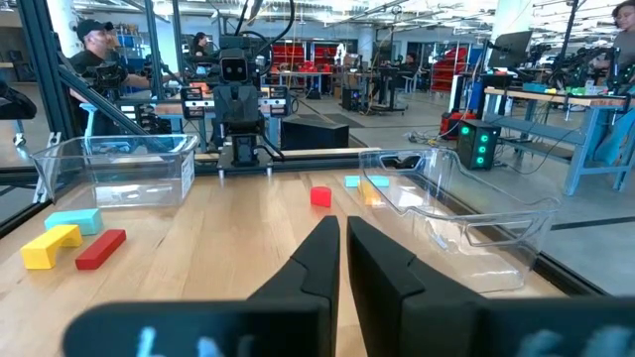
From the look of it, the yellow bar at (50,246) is 399 millimetres from the camera.
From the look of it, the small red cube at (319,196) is 588 millimetres from the camera.
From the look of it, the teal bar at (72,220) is 460 millimetres from the camera.
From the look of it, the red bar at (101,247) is 416 millimetres from the camera.
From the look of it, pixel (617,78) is 2754 millimetres from the camera.
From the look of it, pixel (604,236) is 2097 millimetres from the camera.
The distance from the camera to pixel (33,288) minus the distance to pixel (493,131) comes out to -2914 millimetres.
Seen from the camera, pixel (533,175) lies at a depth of 3187 millimetres.
